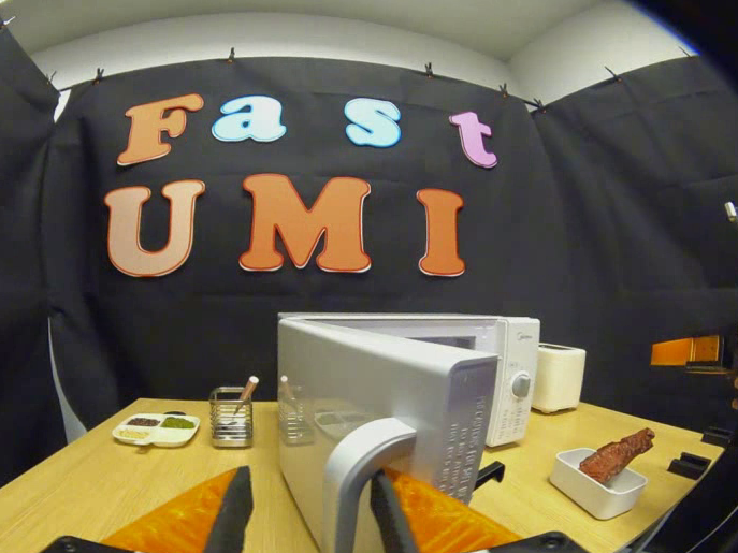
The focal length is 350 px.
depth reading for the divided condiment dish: 18.9 inches
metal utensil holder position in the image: (231, 417)
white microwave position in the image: (515, 377)
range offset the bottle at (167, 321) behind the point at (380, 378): no bottle visible
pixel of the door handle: (347, 513)
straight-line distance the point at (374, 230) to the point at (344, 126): 16.4 inches
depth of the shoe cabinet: no shoe cabinet in this image
